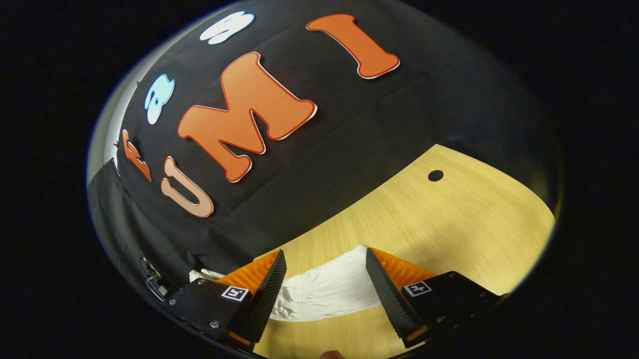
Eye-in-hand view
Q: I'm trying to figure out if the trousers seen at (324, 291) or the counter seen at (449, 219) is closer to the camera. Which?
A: the counter
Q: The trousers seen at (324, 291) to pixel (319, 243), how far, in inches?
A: 10.0 in
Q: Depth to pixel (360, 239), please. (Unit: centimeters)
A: 48.3 cm
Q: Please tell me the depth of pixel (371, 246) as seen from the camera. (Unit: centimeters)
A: 42.8 cm
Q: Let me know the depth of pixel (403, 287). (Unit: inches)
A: 2.6 in
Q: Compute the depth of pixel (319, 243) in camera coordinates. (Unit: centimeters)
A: 60.3 cm
